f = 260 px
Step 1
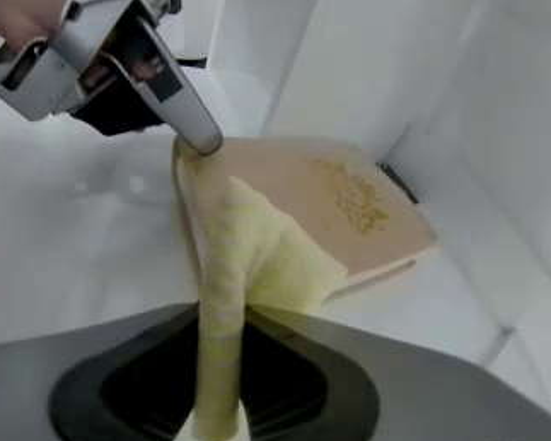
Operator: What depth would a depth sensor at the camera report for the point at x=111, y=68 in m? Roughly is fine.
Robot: about 0.12 m
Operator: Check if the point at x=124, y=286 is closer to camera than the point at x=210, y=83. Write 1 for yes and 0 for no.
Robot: 1
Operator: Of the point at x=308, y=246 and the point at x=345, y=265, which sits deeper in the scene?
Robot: the point at x=345, y=265
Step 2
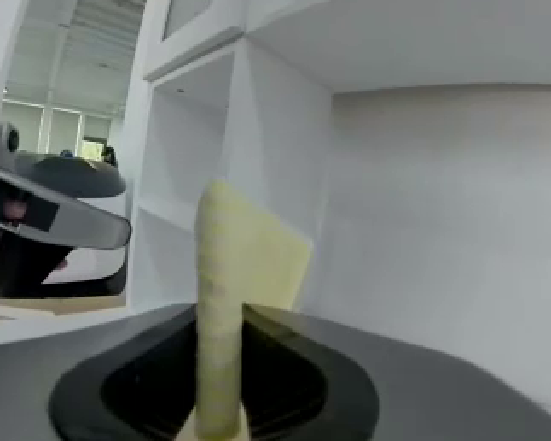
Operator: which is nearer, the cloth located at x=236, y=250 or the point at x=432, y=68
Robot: the cloth located at x=236, y=250
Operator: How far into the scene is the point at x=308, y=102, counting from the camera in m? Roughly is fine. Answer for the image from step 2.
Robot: about 0.38 m
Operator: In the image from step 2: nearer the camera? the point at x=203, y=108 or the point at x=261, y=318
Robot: the point at x=261, y=318
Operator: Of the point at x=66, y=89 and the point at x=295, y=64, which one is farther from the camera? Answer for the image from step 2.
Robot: the point at x=66, y=89
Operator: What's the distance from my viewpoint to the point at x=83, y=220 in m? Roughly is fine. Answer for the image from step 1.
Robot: about 0.16 m
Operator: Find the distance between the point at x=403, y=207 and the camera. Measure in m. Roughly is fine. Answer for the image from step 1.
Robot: about 0.25 m
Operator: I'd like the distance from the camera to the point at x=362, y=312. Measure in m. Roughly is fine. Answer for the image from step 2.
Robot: about 0.47 m
